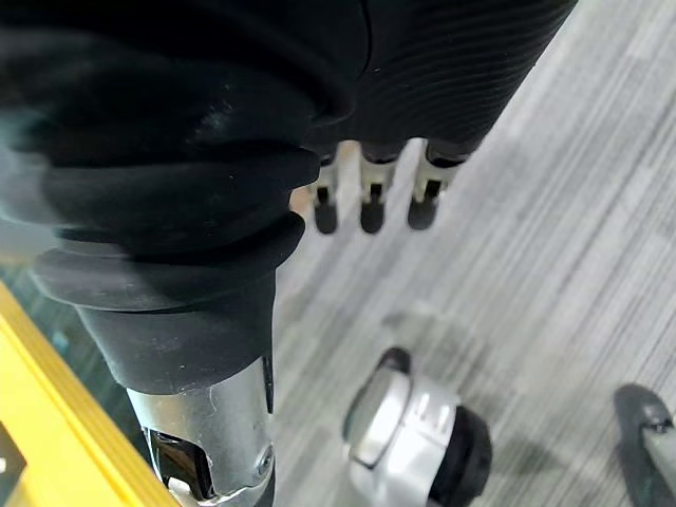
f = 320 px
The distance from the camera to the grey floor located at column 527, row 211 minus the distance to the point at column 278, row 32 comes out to 504mm.
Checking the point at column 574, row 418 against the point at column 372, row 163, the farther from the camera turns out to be the point at column 574, row 418.
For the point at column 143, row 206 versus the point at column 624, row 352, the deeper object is the point at column 624, row 352.
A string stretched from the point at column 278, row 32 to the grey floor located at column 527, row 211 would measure 616mm.
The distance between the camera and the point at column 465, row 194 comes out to 580mm.
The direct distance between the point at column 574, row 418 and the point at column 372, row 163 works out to 591mm.
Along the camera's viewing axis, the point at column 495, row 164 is 573mm out.
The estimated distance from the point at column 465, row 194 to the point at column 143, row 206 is 609mm.
